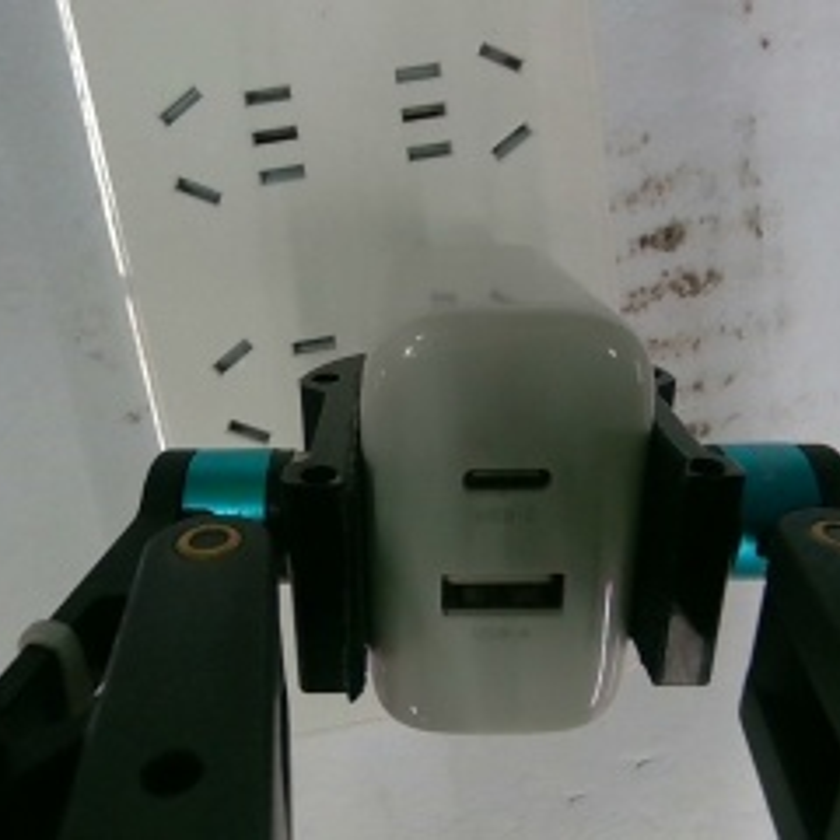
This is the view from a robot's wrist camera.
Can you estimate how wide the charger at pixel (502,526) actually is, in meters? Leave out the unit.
0.032
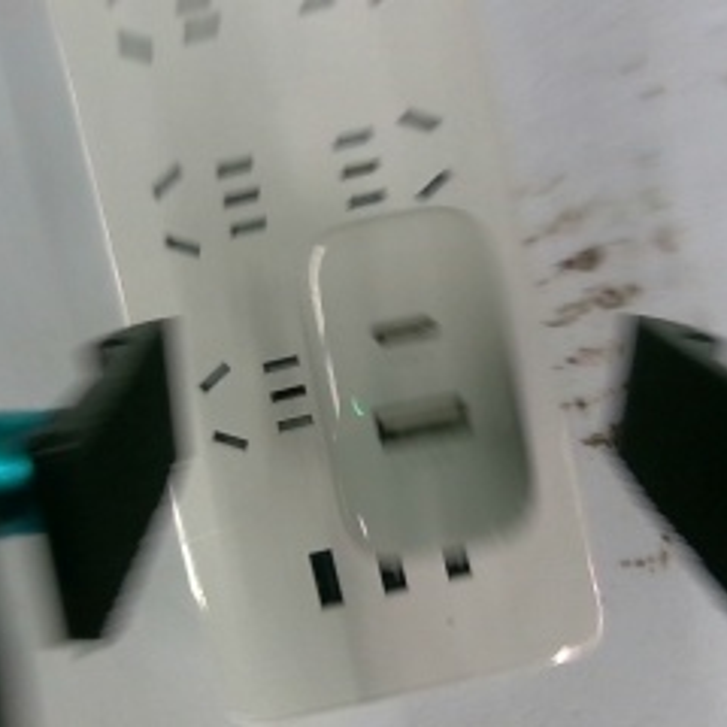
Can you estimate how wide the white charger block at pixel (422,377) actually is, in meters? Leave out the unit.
0.043
